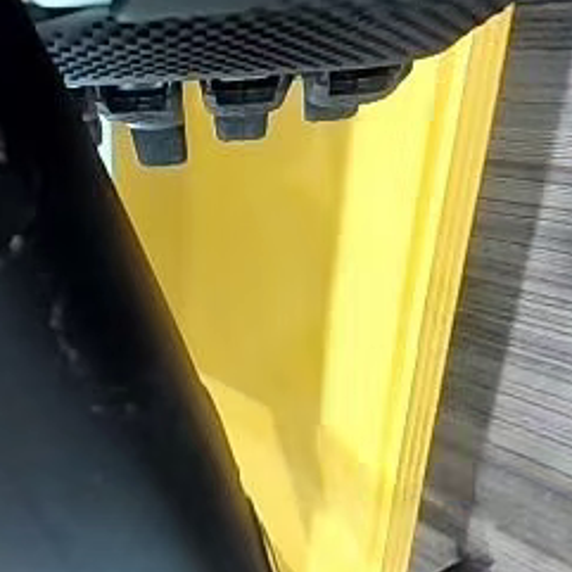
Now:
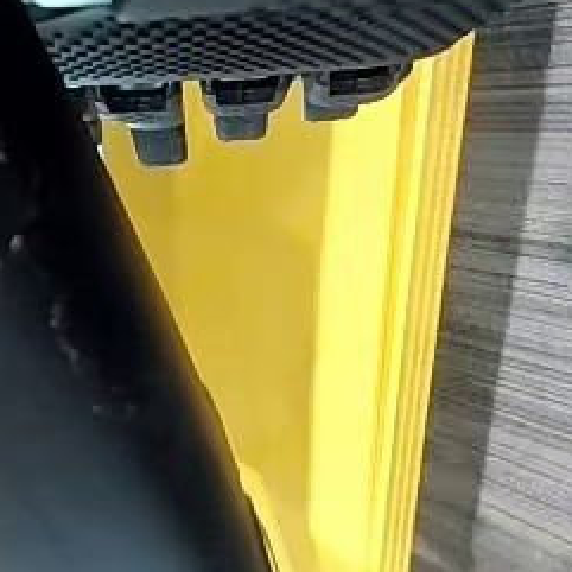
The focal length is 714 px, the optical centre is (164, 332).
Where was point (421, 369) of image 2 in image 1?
[445, 293]
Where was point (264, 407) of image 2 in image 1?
[274, 338]
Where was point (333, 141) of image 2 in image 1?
hidden
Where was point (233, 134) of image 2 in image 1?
on the gripper
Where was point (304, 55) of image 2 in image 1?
on the gripper
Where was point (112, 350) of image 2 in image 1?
on the gripper
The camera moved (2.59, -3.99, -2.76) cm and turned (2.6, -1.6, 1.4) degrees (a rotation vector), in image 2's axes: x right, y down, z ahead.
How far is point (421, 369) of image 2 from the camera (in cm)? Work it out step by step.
Match in image 1: (445, 293)
Lens distortion: small
Corrected for the turn = (445, 293) rotated by (-2.6, 1.6, -1.4) degrees = (467, 318)
Shift in y = 318 - 369 = -51 px
Pixels from centre = 318 - 332 = -14 px
Depth = (focal length * move down - pixels from centre * move ahead) / shift = (714 * (-3.99) - (-14) * (-2.76)) / (-51) = (-2848.86 - 38.64) / (-51) = -2887.5 / (-51) = 56.6 cm
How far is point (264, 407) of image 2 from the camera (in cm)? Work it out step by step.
Match in image 1: (274, 338)
Lens distortion: small
Corrected for the turn = (274, 338) rotated by (-2.6, 1.6, -1.4) degrees = (295, 368)
Shift in y = 368 - 407 = -39 px
Pixels from centre = 368 - 332 = 36 px
Depth = (focal length * move down - pixels from centre * move ahead) / shift = (714 * (-3.99) - 36 * (-2.76)) / (-39) = (-2848.86 - (-99.36)) / (-39) = -2749.5 / (-39) = 70.5 cm
